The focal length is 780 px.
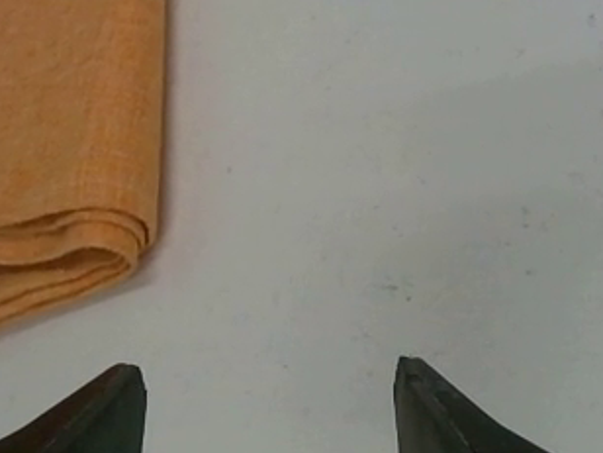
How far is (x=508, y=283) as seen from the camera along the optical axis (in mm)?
272

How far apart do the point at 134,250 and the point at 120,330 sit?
0.040 metres

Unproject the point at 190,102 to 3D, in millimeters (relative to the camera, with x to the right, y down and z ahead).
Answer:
(-54, -59, 380)

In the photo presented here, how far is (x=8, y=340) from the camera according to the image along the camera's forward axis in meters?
0.391

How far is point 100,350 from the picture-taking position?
35.7cm

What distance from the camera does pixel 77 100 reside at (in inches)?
14.78

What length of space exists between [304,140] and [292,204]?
0.099ft

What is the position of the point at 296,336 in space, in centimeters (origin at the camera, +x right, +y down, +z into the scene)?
(-0.2, 4.4, 30.7)

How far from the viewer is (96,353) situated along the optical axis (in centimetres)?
35.7

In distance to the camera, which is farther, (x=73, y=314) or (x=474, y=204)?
(x=73, y=314)

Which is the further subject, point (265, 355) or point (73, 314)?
point (73, 314)

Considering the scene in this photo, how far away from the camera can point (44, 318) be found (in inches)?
15.06

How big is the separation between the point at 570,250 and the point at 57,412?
0.200 m

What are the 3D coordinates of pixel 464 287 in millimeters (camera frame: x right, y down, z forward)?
(59, 22, 280)

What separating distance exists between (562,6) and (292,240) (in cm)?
13.8

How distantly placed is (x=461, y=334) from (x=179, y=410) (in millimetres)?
125

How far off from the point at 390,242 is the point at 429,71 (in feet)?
0.240

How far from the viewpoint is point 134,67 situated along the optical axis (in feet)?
1.226

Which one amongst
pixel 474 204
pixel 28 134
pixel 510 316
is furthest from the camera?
pixel 28 134

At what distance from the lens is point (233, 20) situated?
38.4 centimetres

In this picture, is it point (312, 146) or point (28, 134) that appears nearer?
point (312, 146)

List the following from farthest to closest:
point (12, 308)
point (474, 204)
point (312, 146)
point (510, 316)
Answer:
point (12, 308), point (312, 146), point (474, 204), point (510, 316)

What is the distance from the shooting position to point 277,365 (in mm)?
307
